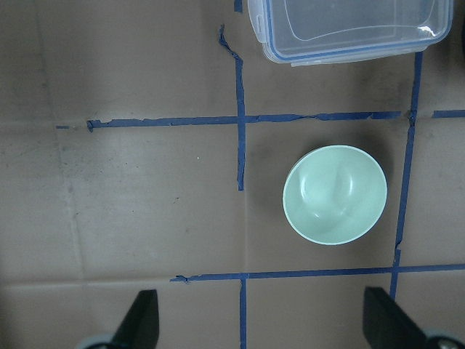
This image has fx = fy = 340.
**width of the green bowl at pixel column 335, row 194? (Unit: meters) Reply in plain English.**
The estimated width of the green bowl at pixel column 335, row 194 is 0.134 meters.

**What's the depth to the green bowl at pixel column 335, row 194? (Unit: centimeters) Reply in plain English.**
From where the picture was taken, the green bowl at pixel column 335, row 194 is about 48.6 centimeters away.

